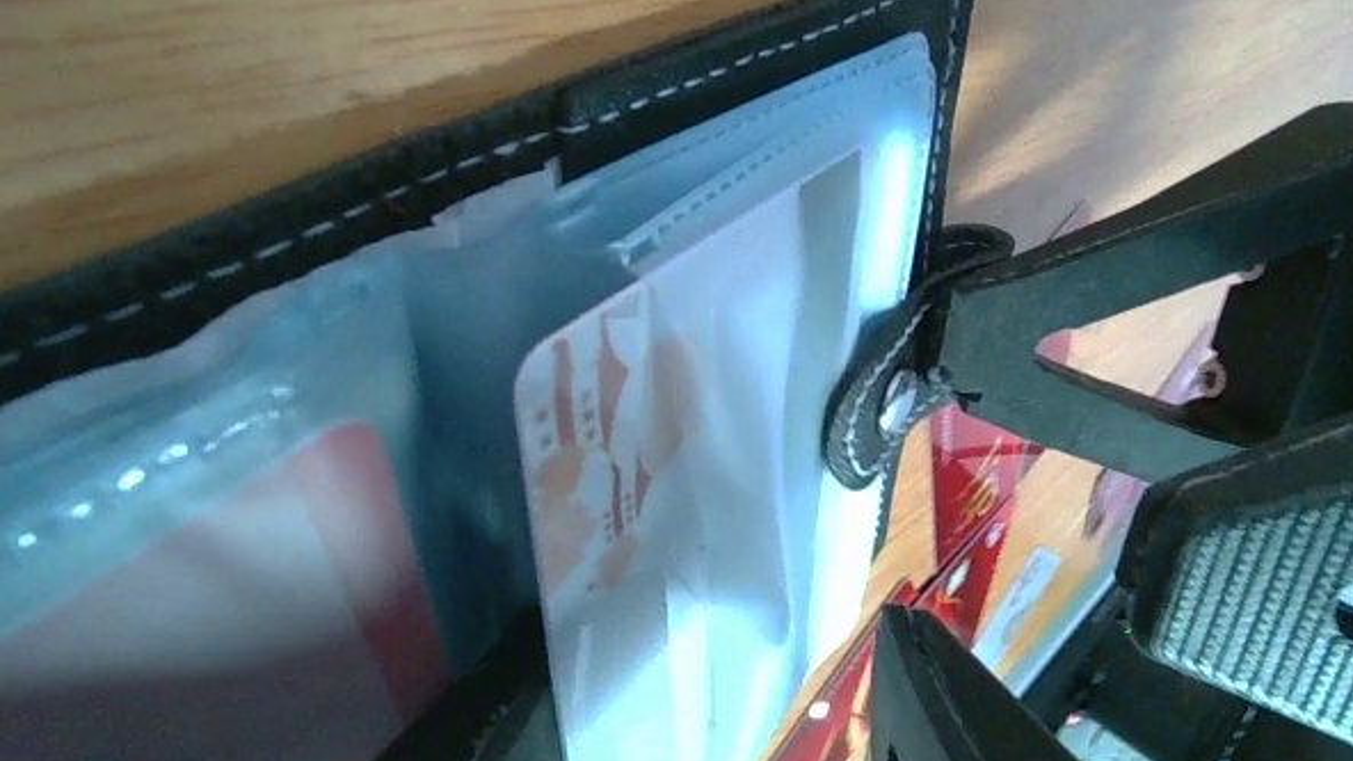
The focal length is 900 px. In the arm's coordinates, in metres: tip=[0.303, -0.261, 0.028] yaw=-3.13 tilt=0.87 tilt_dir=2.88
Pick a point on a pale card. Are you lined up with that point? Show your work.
Pale card: at (654, 483)
Spot straight below the gripper: (705, 635)
Error right in the image: about -0.004 m
Error up in the image: about 0.026 m
Image right, in the arm's axes = (cos(yaw), sin(yaw)) = (cos(-3.13), sin(-3.13)) = (-1.000, -0.012)
Image up, in the arm's axes = (-sin(yaw), cos(yaw)) = (0.012, -1.000)
Move = error right * image right + error up * image up = -0.004 * (-1.000, -0.012) + 0.026 * (0.012, -1.000) = (0.004, -0.026) m
Goal = tip + move = (0.303, -0.261) + (0.004, -0.026) = (0.307, -0.287) m
Length of the move = sqrt(0.004^2 + (-0.026)^2) = 0.026 m
Lined up (within 0.02 m)? 0.026 >= 0.02, so no
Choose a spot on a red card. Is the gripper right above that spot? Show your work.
Red card: at (295, 529)
Spot straight below the gripper: (705, 635)
Error right in the image: about -0.031 m
Error up in the image: about 0.035 m
Image right, in the arm's axes = (cos(yaw), sin(yaw)) = (cos(-3.13), sin(-3.13)) = (-1.000, -0.012)
Image up, in the arm's axes = (-sin(yaw), cos(yaw)) = (0.012, -1.000)
Move = error right * image right + error up * image up = -0.031 * (-1.000, -0.012) + 0.035 * (0.012, -1.000) = (0.031, -0.035) m
Goal = tip + move = (0.303, -0.261) + (0.031, -0.035) = (0.334, -0.296) m
Length of the move = sqrt(0.031^2 + (-0.035)^2) = 0.047 m
Lined up (within 0.02 m)? 0.047 >= 0.02, so no
